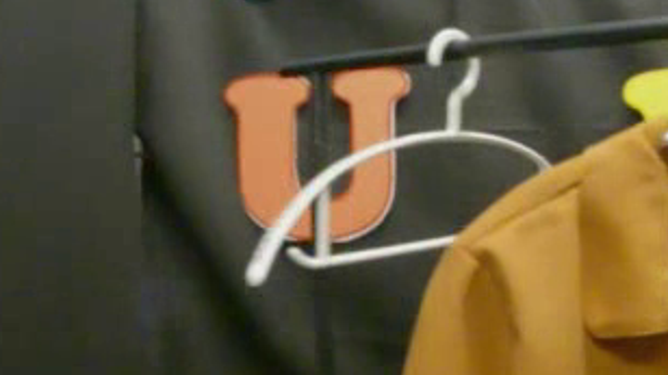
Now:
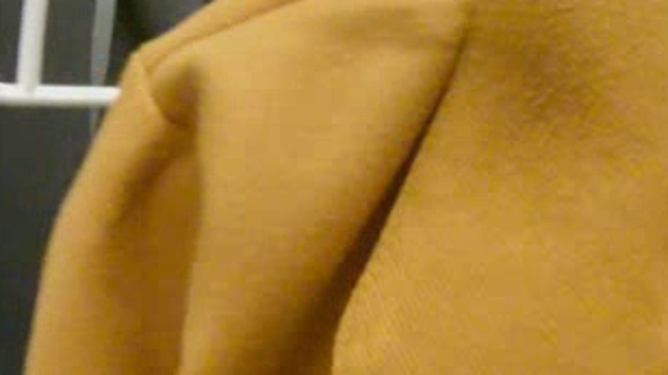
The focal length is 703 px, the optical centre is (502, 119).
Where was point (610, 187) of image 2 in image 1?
[614, 249]
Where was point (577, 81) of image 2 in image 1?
[600, 223]
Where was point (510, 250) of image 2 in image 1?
[592, 270]
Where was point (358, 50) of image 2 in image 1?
[535, 223]
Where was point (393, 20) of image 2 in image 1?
[543, 213]
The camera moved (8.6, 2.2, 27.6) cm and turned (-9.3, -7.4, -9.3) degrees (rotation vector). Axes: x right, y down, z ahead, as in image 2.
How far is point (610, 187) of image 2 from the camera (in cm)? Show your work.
Same point in image 1: (614, 249)
Lens distortion: too large to triangulate
Depth ~ 10.2 cm
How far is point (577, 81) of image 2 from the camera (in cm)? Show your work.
Same point in image 1: (600, 223)
Lens distortion: too large to triangulate
Depth ~ 10.4 cm
